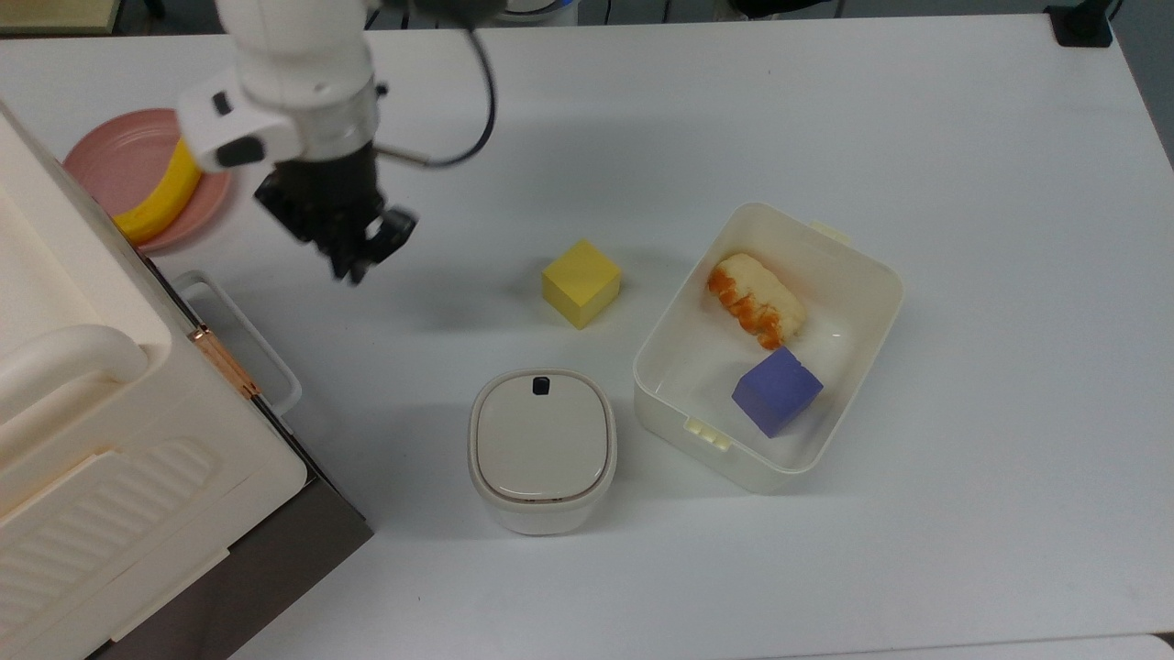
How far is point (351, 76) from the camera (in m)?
0.518
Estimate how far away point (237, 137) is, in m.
0.520
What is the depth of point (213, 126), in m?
0.524
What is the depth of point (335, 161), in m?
0.573
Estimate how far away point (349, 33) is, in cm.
49.1
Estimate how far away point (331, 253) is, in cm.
69.6
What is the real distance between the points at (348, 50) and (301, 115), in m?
0.051
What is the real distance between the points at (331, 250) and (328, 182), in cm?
12.6
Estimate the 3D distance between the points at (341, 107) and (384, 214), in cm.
12.6
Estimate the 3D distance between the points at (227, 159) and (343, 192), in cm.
8.7
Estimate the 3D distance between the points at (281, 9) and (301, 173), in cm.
14.0
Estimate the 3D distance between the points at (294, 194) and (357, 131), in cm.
8.1
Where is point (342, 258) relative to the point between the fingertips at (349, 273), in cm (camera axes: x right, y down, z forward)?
-0.3, -1.3, -1.3
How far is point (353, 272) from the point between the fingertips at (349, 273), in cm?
2.4
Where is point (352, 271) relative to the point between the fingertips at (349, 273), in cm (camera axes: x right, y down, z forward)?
1.0, 0.0, -2.5
